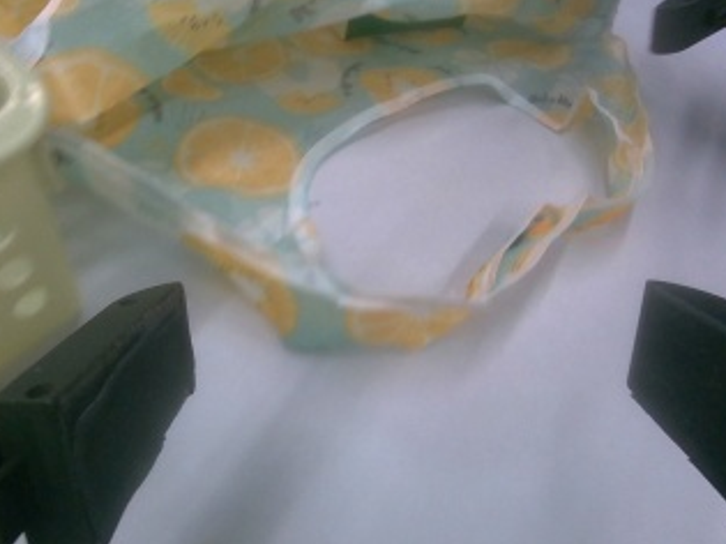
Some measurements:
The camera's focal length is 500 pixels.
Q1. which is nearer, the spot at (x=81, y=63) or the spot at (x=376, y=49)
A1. Going with the spot at (x=81, y=63).

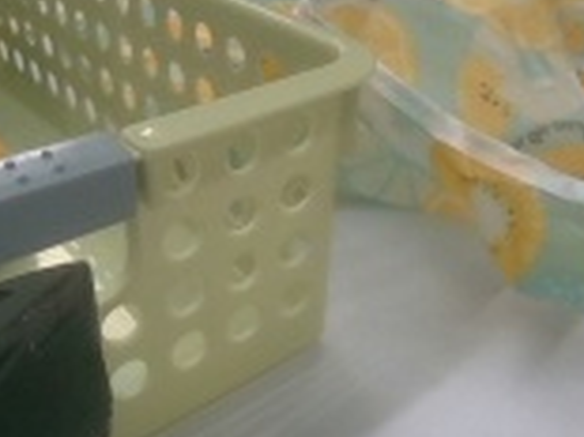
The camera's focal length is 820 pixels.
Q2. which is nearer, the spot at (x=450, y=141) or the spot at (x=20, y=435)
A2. Going with the spot at (x=20, y=435).

